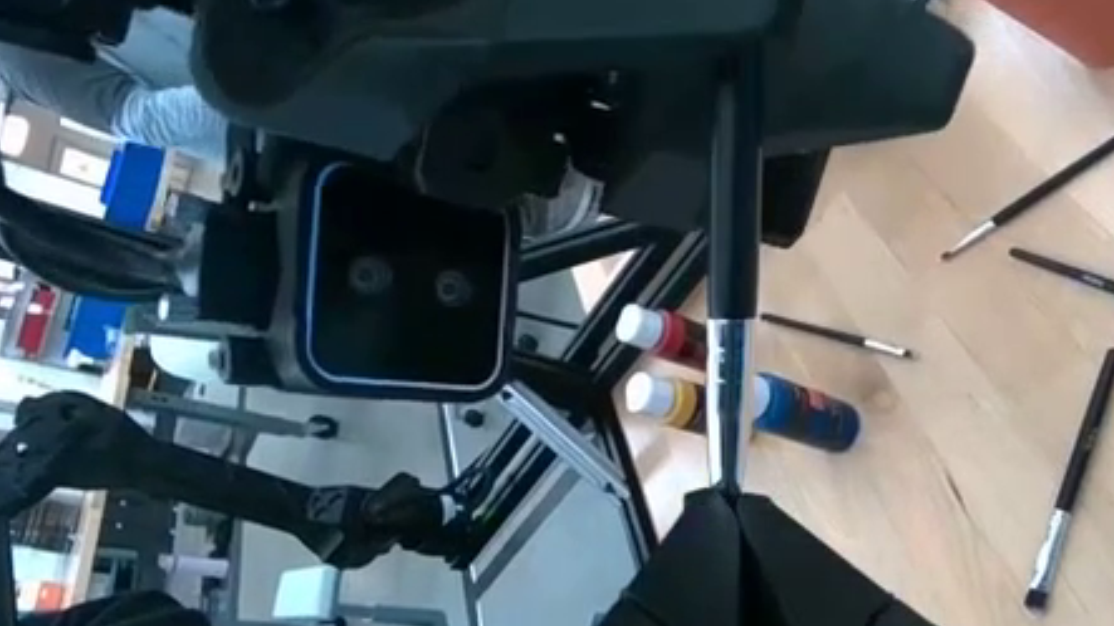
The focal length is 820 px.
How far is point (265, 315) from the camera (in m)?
0.16
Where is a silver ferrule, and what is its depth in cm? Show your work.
Pixel: (727, 330)
Opposite edges: (730, 320), (730, 488)
Size in pixels = 488 − 320 = 168 px
Physical size ≈ 2.2 cm
Distance from the camera = focal length × physical size / size in pixels = 820 × 2.2 / 168 = 10.7 cm
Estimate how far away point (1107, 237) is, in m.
0.41
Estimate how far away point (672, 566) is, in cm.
8.1
